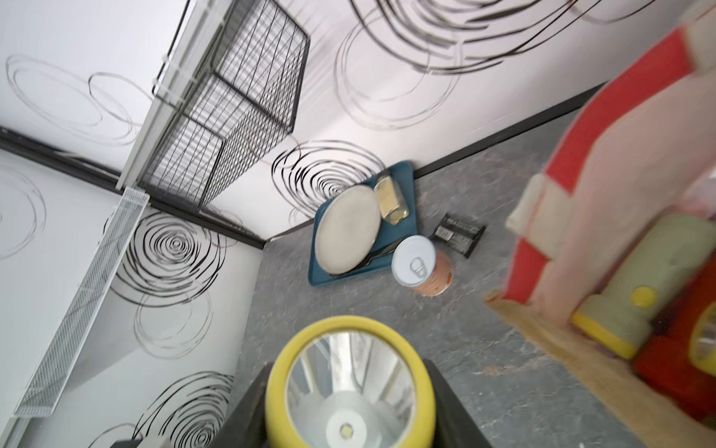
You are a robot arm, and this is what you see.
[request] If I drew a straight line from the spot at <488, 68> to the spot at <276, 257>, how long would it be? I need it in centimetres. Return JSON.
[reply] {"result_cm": 69.0}
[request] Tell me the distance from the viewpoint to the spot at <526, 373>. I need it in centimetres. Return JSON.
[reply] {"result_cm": 31.8}
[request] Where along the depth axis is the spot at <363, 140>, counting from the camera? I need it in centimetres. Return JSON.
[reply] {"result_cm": 54.0}
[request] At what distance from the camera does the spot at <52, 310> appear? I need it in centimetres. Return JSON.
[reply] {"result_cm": 55.2}
